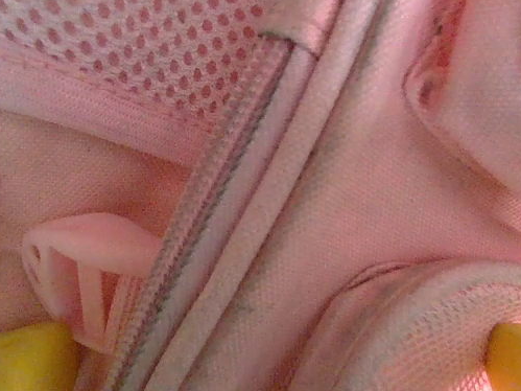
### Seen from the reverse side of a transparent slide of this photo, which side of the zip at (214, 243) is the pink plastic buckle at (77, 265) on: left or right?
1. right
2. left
1

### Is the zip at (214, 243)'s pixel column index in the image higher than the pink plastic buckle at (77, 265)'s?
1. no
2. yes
2

